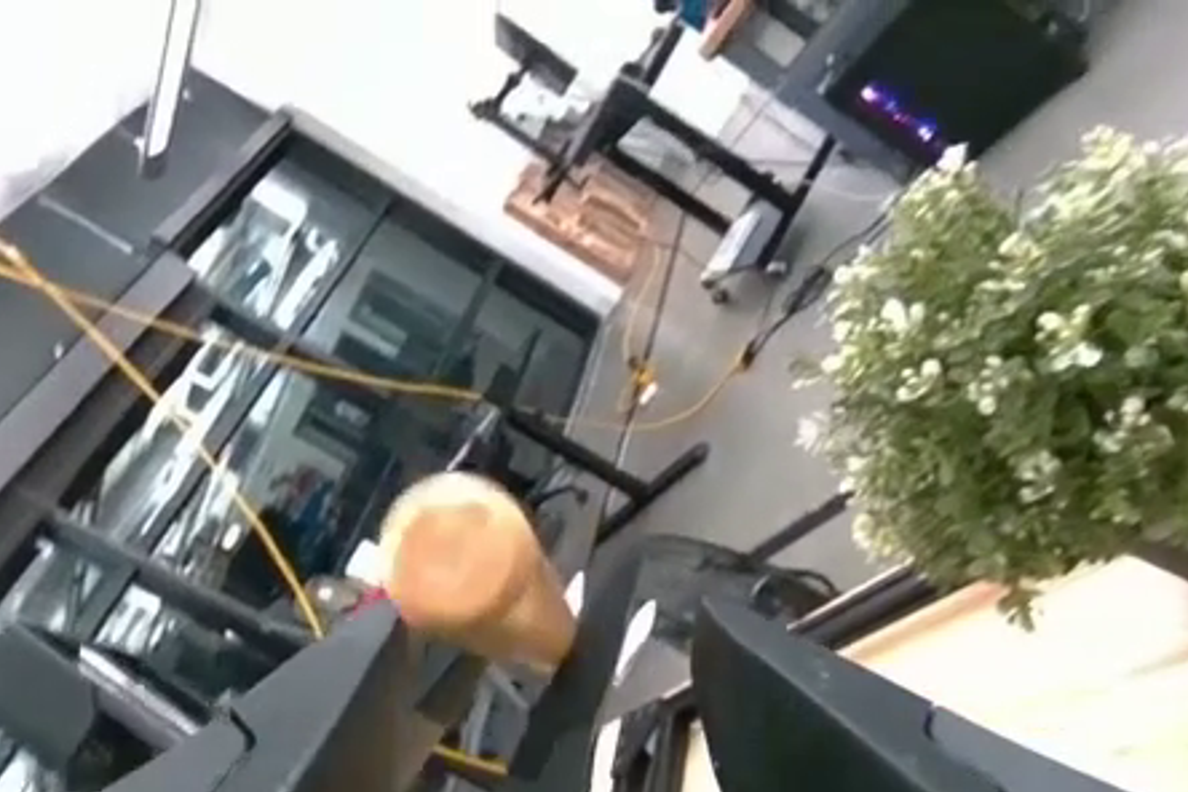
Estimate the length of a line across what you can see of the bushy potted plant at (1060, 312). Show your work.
Real span ≈ 14.9 cm
Edges: (1060, 167), (1060, 573)
Span in pixels = 573 - 167 = 406 px
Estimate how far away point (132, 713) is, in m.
0.18
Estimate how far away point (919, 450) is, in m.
0.33
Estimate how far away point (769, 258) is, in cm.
369.4
